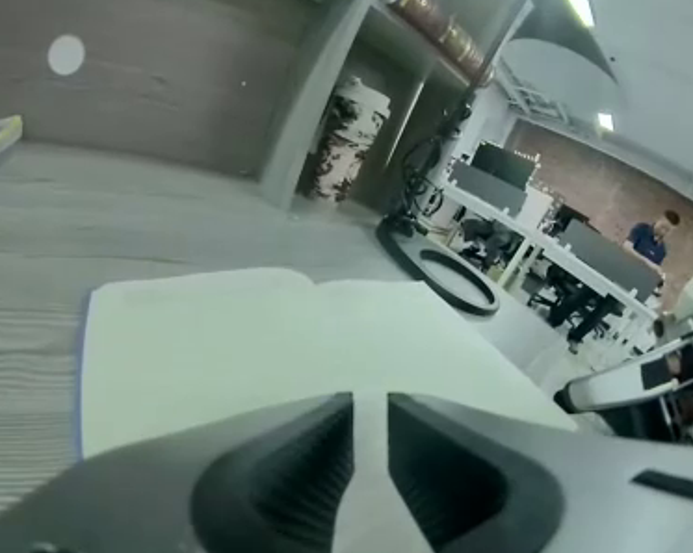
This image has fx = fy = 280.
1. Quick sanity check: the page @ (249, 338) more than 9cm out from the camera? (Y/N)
Y
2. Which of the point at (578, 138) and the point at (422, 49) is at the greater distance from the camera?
point at (578, 138)
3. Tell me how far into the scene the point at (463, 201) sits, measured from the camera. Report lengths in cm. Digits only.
239.1
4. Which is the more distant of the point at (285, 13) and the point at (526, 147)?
point at (526, 147)
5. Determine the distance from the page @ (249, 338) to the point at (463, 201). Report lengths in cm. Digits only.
261.0
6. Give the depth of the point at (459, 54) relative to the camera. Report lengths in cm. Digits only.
29.9
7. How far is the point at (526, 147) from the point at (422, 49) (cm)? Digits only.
573.2
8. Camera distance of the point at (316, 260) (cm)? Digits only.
27.2
